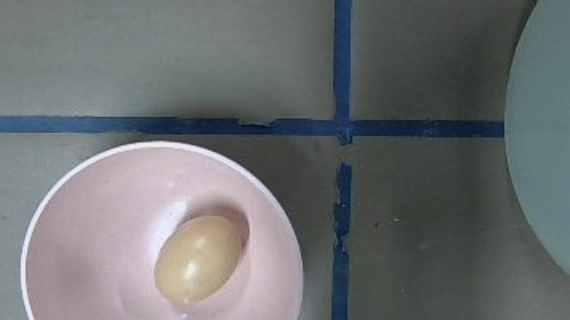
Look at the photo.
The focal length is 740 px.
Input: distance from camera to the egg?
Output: 419 mm
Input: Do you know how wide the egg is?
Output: 57 mm
